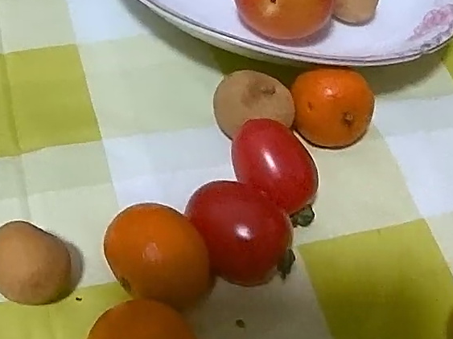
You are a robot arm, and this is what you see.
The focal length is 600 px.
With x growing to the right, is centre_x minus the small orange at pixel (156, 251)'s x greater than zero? Yes.
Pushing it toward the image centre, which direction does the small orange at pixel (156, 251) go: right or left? Right.
